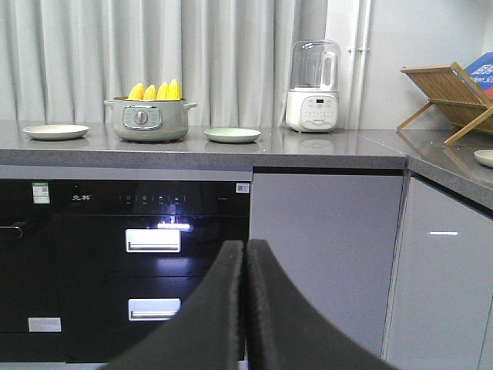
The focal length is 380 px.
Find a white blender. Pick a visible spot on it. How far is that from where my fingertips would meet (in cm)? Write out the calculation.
Where the fingertips would meet: at (247, 268), depth: about 12.0 cm
White blender: at (313, 85), depth: about 161.1 cm
Forward = object depth - fingertip depth = 161.1 - 12.0 = 149.1 cm
Right of the fingertips: about 27.7 cm
Down from the fingertips: about -39.6 cm
Distance = sqrt(forward^2 + right^2 + down^2) = sqrt(149.1^2 + 27.7^2 + (-39.6)^2) = 156.7 cm
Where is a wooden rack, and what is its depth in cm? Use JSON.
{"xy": [450, 96], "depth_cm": 148.1}
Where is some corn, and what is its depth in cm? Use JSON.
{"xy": [152, 92], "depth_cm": 136.3}
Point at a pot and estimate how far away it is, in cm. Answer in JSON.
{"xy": [148, 117], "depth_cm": 118.3}
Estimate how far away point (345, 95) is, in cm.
173.2
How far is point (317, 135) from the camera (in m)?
1.540
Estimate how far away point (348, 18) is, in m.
1.669
